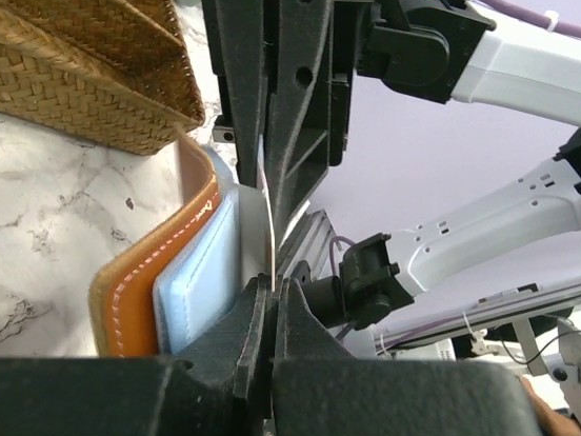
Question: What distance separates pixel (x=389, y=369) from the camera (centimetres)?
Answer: Approximately 3.2 centimeters.

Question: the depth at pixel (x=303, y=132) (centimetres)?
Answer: Roughly 21.8 centimeters.

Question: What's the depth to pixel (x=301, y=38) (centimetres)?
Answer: It's 17.9 centimeters away.

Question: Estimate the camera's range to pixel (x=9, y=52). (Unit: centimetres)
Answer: The camera is 20.4 centimeters from pixel (x=9, y=52).

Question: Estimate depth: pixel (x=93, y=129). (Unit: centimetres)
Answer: 28.4 centimeters, roughly.

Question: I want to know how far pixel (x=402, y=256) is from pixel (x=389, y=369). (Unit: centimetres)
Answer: About 42.6 centimeters apart.

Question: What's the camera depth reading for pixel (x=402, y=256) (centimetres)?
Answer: Estimated at 44.2 centimeters.

